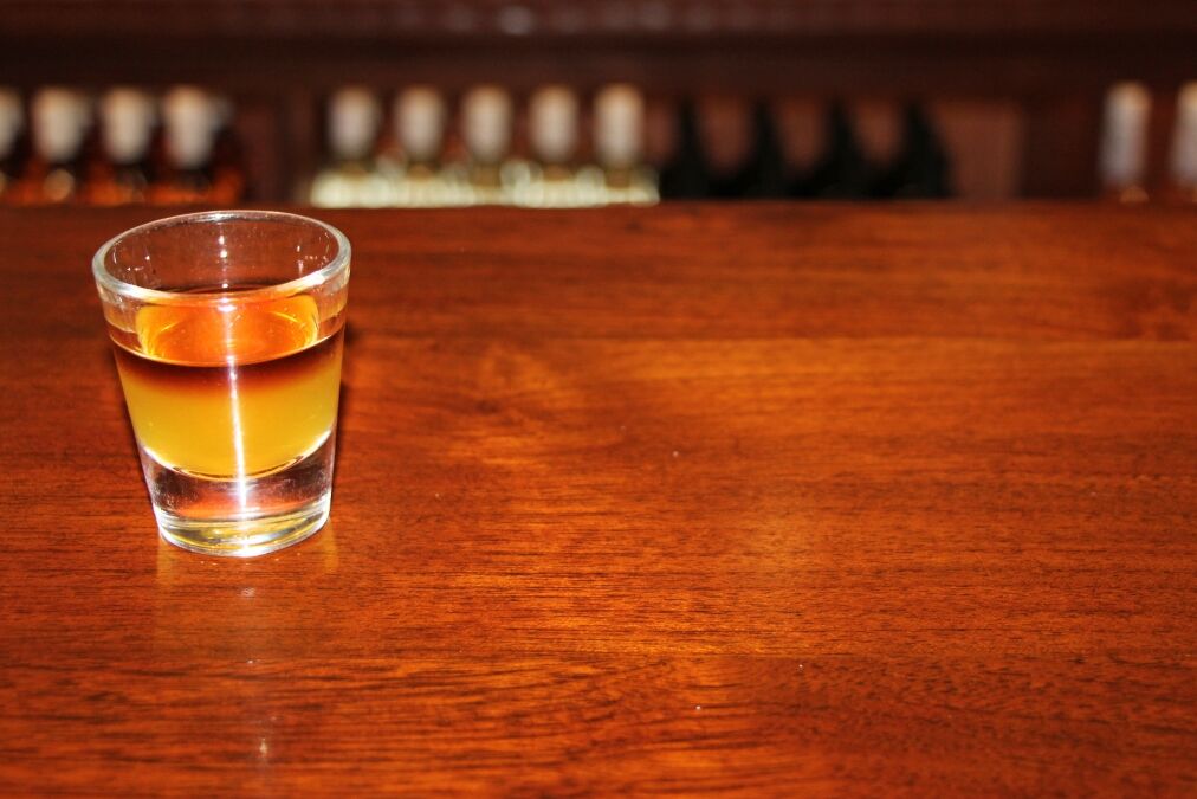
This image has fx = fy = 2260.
For a two-finger grasp, how wide is the golden yellow liquid layer (centimeters)?
Answer:
3.9 cm.
Would you mind estimating how wide the shot glass is (centimeters)?
Answer:
4.1 cm.
Estimate the distance that separates the shot glass @ <231, 372> and the thick glass base @ <241, 506>. (in centimeters)
Answer:
2.6 cm.
Let me know the length of the shot glass. (in centimeters)
Answer:
6.4 cm.
Estimate the camera's range to the glass rim. (in centimeters)
Answer:
41.3 cm.
How far from the golden yellow liquid layer @ <231, 386> is the glass rim @ <215, 295> (centimeters)?
Answer:
1.7 cm.
The length of the glass rim is what (centimeters)?
Answer:
4.8 cm.
What is the length of the thick glass base @ <241, 506> at its widest or tallest, whichever is longer (centimeters)?
Answer:
3.3 cm.
